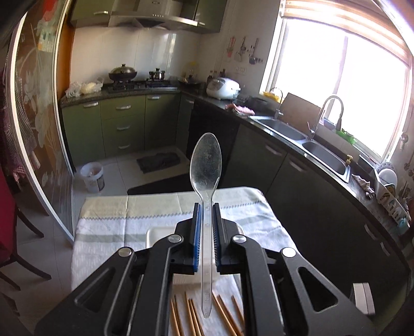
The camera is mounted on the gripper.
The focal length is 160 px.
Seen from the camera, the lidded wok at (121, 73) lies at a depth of 122 cm.
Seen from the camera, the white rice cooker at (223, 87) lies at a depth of 135 cm.
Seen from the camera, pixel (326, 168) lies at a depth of 68 cm.
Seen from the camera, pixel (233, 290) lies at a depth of 27 cm.
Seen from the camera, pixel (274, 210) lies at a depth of 99 cm.
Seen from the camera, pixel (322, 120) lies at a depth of 103 cm.
